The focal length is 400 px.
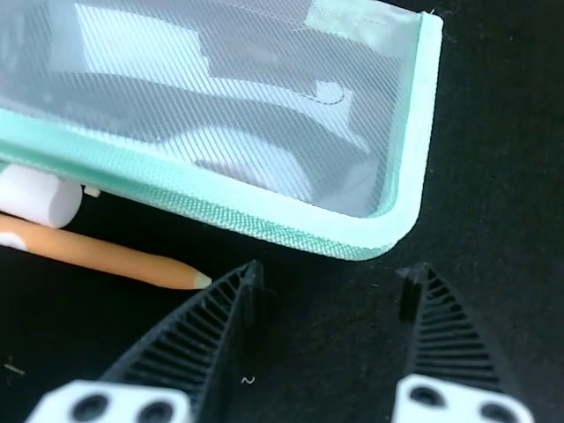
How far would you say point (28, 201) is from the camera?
14.9 centimetres

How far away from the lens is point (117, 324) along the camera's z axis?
15.1 cm

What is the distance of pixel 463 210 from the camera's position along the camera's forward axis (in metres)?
0.179

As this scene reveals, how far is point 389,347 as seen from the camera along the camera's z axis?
15.7cm

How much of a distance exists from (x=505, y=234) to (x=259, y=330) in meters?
0.115

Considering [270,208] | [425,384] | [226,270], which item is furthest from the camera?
[226,270]

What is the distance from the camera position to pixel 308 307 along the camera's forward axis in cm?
16.0

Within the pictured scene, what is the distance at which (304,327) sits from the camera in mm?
157

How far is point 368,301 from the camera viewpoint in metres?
0.162

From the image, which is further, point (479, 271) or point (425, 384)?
point (479, 271)

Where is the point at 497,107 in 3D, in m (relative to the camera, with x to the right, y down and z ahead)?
(0.109, -0.048, 0.199)

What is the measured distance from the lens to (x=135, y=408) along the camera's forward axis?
7.3cm

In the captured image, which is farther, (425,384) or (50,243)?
(50,243)

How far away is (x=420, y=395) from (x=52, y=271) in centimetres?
14.0

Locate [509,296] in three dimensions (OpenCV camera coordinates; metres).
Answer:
(0.097, 0.038, 0.168)

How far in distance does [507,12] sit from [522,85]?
0.049 metres

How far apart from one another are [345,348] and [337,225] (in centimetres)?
6.2

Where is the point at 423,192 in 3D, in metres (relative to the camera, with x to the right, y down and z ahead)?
(0.066, -0.006, 0.180)

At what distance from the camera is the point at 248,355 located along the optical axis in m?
0.152

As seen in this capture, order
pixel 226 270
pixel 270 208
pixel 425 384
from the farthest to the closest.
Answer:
pixel 226 270 → pixel 270 208 → pixel 425 384

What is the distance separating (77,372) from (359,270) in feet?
0.372

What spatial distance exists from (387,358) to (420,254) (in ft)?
0.148
